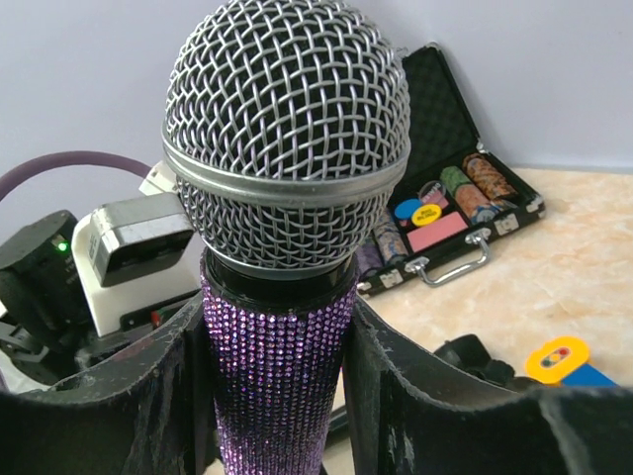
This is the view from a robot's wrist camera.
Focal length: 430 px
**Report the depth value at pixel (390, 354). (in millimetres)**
91

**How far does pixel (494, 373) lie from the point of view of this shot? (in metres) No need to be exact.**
0.28

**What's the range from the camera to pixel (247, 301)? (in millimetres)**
99

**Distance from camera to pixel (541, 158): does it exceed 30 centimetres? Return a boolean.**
True

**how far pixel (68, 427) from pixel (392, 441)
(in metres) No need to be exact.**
0.06

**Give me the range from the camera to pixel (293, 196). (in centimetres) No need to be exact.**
8

